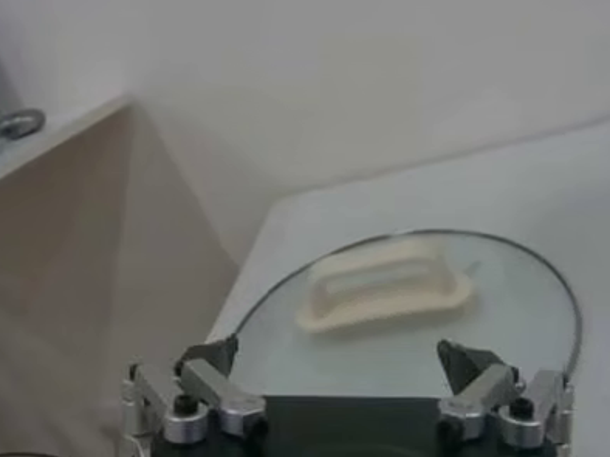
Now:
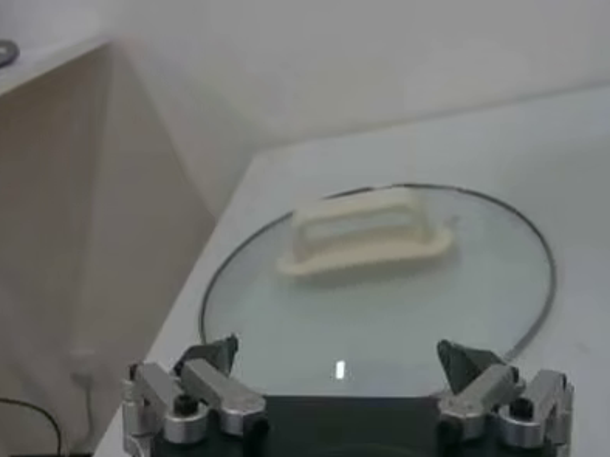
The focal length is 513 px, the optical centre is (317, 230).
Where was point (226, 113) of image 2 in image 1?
[245, 165]
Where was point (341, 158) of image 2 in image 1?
[359, 205]
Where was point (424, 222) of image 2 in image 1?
[444, 272]
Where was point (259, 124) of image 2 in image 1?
[277, 174]
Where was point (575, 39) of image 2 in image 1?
[586, 76]
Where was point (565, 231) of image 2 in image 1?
[589, 275]
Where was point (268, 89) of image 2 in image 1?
[284, 139]
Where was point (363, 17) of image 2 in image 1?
[373, 67]
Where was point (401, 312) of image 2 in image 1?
[425, 366]
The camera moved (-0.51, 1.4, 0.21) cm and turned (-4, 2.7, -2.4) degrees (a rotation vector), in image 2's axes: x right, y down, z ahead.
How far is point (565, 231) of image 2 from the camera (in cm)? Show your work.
In image 1: (589, 275)
Lens distortion: small
With the camera's turn undone = (589, 275) rotated by (4, -2.7, 2.4) degrees = (556, 249)
Shift in y = 249 − 231 = 18 px
Pixels from centre = 249 − 230 = 19 px
Depth = (focal length × move down − pixels from centre × move ahead) ÷ shift = (513 × 1.4 − 19 × 0.21) ÷ 18 = (718.2 − 3.99) ÷ 18 = 714.21 ÷ 18 = 39.7 cm
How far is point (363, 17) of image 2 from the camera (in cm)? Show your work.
In image 1: (373, 67)
Lens distortion: small
With the camera's turn undone = (373, 67) rotated by (4, -2.7, 2.4) degrees = (357, 29)
Shift in y = 29 − 17 = 12 px
Pixels from centre = 29 − 230 = -201 px
Depth = (focal length × move down − pixels from centre × move ahead) ÷ shift = (513 × 1.4 − (-201) × 0.21) ÷ 12 = (718.2 − (-42.21)) ÷ 12 = 760.41 ÷ 12 = 63.4 cm
